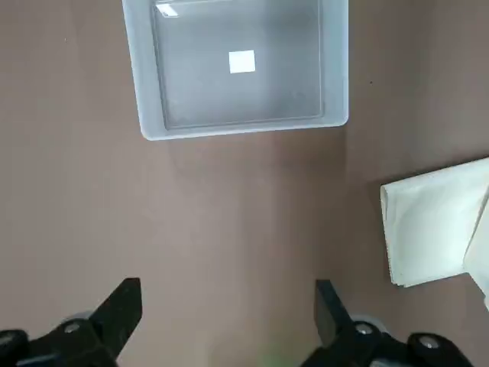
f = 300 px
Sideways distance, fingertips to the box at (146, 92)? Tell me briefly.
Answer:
161mm left, approximately.
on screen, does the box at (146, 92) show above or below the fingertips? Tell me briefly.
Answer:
In the picture, the box at (146, 92) is above the fingertips.
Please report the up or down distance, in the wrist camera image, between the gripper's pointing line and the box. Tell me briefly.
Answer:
A correction of 164mm up.
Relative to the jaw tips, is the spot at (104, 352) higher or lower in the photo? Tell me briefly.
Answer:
In the photo, the spot at (104, 352) appears lower than the jaw tips.
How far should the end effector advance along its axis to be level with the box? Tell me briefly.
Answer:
The box: 350mm.
